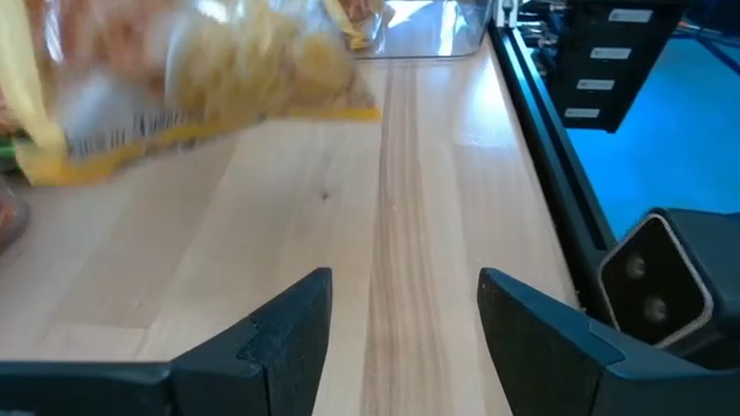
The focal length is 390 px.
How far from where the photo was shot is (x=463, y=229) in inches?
8.28

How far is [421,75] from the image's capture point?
0.322 meters

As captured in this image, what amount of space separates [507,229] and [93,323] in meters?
0.207

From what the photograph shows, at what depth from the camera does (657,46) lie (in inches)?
18.76

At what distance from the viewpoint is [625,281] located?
5.90 inches

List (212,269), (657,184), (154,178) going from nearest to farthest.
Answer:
(212,269)
(154,178)
(657,184)

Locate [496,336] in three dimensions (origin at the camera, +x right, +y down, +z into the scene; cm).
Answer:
(3.0, 3.0, 9.2)

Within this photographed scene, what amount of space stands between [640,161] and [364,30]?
157.0 centimetres

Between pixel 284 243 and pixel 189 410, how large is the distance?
16.8 centimetres

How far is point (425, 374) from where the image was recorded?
0.161 m

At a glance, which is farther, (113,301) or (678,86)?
(678,86)

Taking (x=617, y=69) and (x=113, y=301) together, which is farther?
(x=617, y=69)

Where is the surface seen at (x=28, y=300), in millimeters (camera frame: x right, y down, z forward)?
(-163, 44, 183)

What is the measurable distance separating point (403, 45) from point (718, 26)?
297.6 centimetres

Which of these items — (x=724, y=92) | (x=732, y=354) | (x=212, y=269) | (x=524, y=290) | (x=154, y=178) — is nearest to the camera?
(x=524, y=290)

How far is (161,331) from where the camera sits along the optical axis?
0.173 m

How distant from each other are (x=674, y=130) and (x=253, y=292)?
203.1cm

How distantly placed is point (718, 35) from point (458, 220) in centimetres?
308.1

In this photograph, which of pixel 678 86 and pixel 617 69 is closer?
pixel 617 69

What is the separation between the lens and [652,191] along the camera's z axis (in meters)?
1.387

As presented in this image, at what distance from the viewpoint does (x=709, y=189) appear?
4.597ft

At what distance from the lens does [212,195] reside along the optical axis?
0.745ft

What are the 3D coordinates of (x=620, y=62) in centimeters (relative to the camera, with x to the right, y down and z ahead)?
(31.7, -18.4, 49.5)
